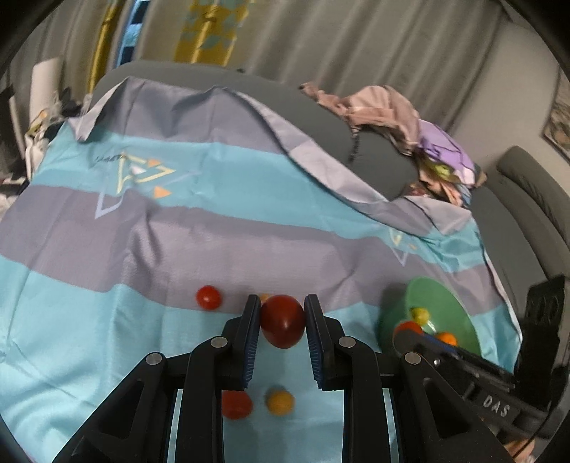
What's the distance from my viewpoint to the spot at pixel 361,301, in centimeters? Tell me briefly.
Looking through the camera, the spot at pixel 361,301 is about 26.9 cm away.
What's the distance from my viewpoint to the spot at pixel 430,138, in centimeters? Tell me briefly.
Looking through the camera, the spot at pixel 430,138 is about 51.9 cm away.
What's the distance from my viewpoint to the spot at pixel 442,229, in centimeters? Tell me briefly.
Looking through the camera, the spot at pixel 442,229 is about 59.1 cm away.
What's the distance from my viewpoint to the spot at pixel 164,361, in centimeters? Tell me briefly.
Looking through the camera, the spot at pixel 164,361 is about 6.5 cm away.
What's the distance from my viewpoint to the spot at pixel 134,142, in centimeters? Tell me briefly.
Looking through the camera, the spot at pixel 134,142 is about 39.0 cm away.
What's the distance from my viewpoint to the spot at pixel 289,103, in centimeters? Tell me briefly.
Looking through the camera, the spot at pixel 289,103 is about 48.0 cm away.
